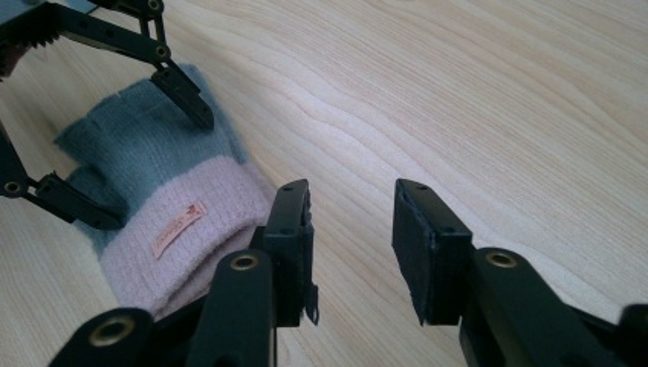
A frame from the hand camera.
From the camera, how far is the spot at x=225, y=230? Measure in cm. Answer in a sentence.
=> The camera is 15.0 cm from the spot at x=225, y=230.
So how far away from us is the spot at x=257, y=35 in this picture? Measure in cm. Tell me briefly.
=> Depth: 25.5 cm.
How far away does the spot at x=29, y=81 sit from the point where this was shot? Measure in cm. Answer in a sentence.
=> It's about 25.9 cm away.
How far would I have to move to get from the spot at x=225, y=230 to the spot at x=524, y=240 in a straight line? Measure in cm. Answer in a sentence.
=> It's about 15.3 cm.
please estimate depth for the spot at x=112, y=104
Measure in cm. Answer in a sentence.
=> The camera is 21.2 cm from the spot at x=112, y=104.
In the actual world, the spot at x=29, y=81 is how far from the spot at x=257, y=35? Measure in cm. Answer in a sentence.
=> They're about 18.3 cm apart.
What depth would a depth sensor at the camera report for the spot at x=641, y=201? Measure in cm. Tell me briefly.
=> Depth: 17.8 cm.
